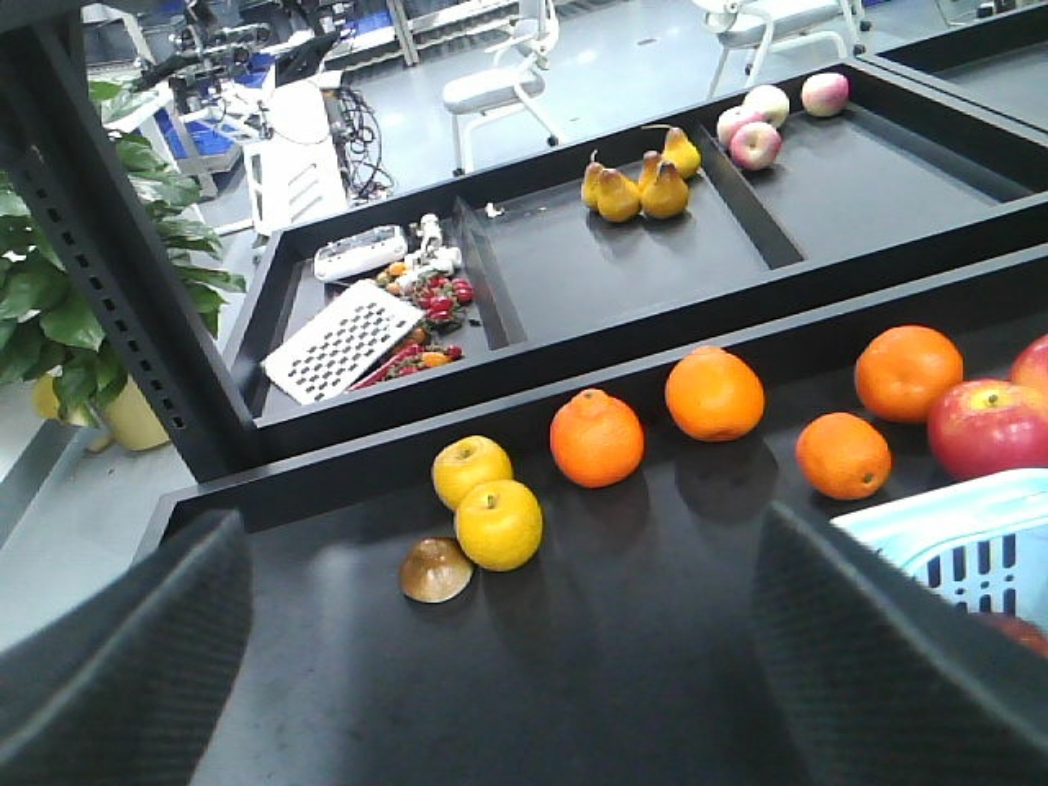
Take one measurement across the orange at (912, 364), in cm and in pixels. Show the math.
Real size ~ 9.3 cm
Opposite edges: (870, 411), (941, 334)
Apparent size = sqrt((941 - 870)**2 + (411 - 334)**2) = 105 px
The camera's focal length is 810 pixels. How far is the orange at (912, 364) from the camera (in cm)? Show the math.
Distance = focal length * real size / apparent size = 810 * 9.3 / 105 = 71.7 cm
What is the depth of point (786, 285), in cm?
93.6
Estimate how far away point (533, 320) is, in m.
1.146
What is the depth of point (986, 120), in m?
1.143
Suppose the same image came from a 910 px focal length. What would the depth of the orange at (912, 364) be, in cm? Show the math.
Distance = focal length * real size / apparent size = 910 * 9.3 / 105 = 80.6 cm
